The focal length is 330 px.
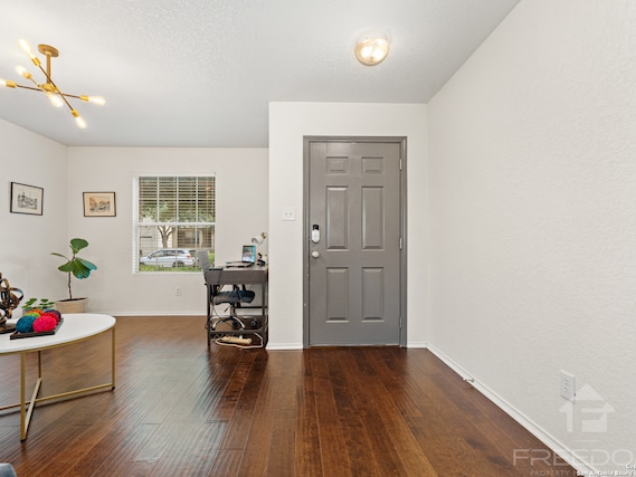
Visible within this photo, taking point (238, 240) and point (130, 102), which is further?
point (238, 240)

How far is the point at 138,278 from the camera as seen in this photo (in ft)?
15.9

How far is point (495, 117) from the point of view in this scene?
7.07 feet

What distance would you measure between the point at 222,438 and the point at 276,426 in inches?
11.7

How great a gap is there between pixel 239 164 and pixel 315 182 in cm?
212

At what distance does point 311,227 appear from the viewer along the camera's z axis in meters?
3.28

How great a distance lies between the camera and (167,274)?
4.89 m

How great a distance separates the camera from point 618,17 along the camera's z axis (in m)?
1.33

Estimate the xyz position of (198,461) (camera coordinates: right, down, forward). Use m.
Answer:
(-0.57, 1.06, 1.56)

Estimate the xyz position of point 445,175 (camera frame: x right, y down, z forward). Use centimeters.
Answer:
(113, -56, 293)

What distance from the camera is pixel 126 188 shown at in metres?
4.89

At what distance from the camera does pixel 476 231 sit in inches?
94.7

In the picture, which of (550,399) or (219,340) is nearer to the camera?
(550,399)

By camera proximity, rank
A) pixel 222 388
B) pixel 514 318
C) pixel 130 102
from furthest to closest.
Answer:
pixel 130 102, pixel 222 388, pixel 514 318

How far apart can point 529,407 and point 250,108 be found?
342 cm

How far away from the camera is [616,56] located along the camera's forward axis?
1.34 meters

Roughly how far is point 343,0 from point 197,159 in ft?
11.9

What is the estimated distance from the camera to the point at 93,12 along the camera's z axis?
1.99 metres

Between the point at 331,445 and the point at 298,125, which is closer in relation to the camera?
the point at 331,445

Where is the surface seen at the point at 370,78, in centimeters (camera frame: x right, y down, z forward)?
(45, -136, 280)

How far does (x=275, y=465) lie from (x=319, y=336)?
5.77ft

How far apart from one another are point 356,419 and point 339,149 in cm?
240

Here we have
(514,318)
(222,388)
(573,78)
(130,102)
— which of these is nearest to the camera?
(573,78)
